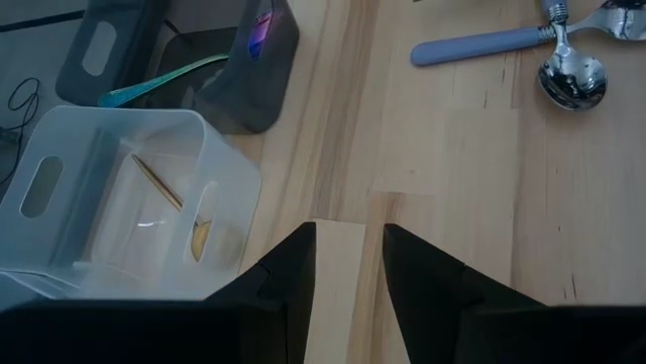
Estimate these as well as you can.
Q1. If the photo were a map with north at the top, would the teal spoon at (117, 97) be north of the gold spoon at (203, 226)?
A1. yes

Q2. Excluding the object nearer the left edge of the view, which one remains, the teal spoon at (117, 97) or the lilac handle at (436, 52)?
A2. the lilac handle

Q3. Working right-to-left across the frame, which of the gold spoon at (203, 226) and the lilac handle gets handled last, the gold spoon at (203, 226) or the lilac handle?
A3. the gold spoon

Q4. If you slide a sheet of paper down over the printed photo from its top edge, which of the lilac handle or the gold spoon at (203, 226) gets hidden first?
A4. the lilac handle

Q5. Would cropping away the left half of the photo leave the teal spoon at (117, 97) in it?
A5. no

